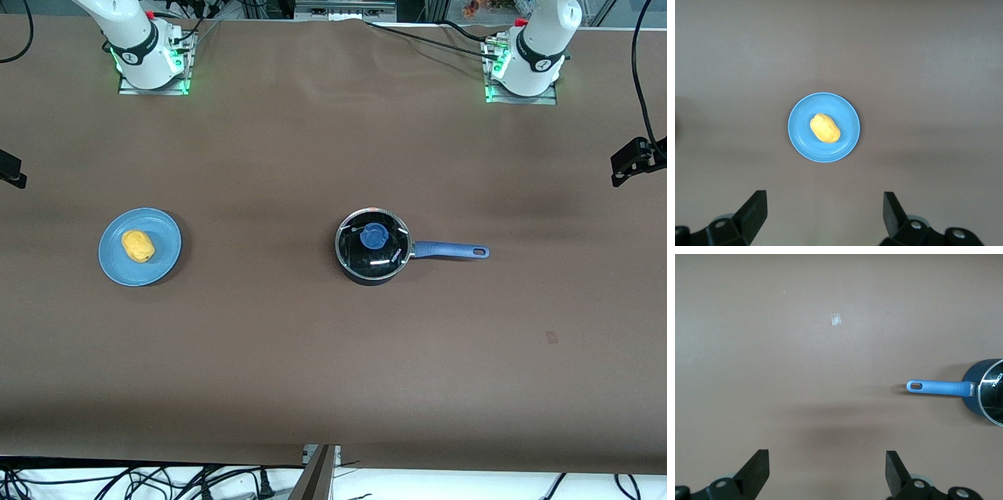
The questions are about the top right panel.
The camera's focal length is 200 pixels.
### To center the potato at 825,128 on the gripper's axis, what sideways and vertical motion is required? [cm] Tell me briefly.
Shift it 2.4cm to the left and 0.6cm up.

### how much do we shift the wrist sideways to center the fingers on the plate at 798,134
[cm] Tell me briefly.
Around 10.6cm to the left.

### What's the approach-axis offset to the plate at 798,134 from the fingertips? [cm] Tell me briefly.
40.6cm more.

